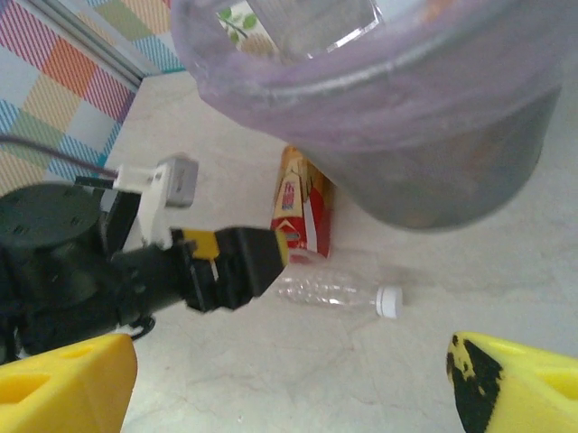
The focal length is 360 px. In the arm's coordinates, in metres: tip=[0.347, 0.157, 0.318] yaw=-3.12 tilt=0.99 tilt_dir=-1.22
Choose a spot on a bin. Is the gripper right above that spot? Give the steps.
Bin: pixel (388, 117)
Going straight down, the gripper lands at: (431, 377)
Gap right in the image ≈ 0.029 m, after correcting for the viewing angle (in raw pixels, the point is left of the landing spot)
Gap up in the image ≈ 0.107 m
Image right, in the arm's axes = (cos(yaw), sin(yaw)) = (cos(-3.12), sin(-3.12)) = (-1.000, -0.022)
Image up, in the arm's axes = (-sin(yaw), cos(yaw)) = (0.022, -1.000)
Move = gap right * image right + gap up * image up = 0.029 * (-1.000, -0.022) + 0.107 * (0.022, -1.000) = (-0.027, -0.108) m
Goal = tip + move = (0.347, 0.157) + (-0.027, -0.108) = (0.320, 0.049) m
Length of the move = sqrt((-0.027)^2 + (-0.108)^2) = 0.111 m
Lined up (within 0.02 m)? 0.111 >= 0.02, so no
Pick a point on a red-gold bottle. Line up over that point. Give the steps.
Red-gold bottle: pixel (302, 203)
Going straight down, the gripper lands at: (431, 377)
Gap right in the image ≈ -0.098 m
Gap up in the image ≈ 0.182 m
Image right, in the arm's axes = (cos(yaw), sin(yaw)) = (cos(-3.12), sin(-3.12)) = (-1.000, -0.022)
Image up, in the arm's axes = (-sin(yaw), cos(yaw)) = (0.022, -1.000)
Move = gap right * image right + gap up * image up = -0.098 * (-1.000, -0.022) + 0.182 * (0.022, -1.000) = (0.102, -0.180) m
Goal = tip + move = (0.347, 0.157) + (0.102, -0.180) = (0.449, -0.023) m
Length of the move = sqrt(0.102^2 + (-0.180)^2) = 0.207 m
Already lined up (within 0.02 m)? 0.207 >= 0.02, so no
